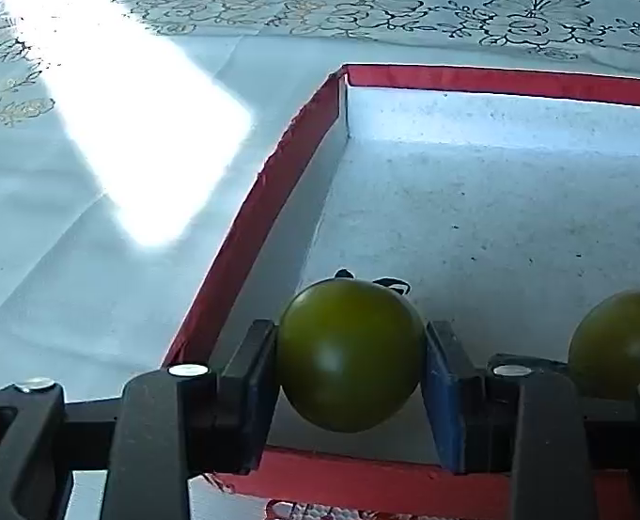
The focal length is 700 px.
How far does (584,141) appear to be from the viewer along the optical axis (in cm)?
28.3

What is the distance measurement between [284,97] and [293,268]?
14.6cm

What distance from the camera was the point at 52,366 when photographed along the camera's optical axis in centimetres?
20.3

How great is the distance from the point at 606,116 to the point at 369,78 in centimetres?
10.3

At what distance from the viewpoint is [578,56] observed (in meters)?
0.380

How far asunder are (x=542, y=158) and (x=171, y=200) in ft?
0.505

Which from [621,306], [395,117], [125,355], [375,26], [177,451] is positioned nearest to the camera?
[177,451]

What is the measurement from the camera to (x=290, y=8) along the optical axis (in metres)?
0.466

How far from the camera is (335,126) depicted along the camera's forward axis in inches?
11.25

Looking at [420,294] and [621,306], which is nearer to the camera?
[621,306]

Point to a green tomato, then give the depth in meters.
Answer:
(351, 354), 0.136 meters

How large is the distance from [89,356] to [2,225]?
0.091 metres

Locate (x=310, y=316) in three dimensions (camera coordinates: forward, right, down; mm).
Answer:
(142, -2, 11)

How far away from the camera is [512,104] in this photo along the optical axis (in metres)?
0.283

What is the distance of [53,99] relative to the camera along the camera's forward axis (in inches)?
14.27

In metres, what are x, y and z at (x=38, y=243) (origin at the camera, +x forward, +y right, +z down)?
(0.254, -0.107, -0.004)

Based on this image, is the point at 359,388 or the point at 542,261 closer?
the point at 359,388

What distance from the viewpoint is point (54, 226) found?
0.860 ft
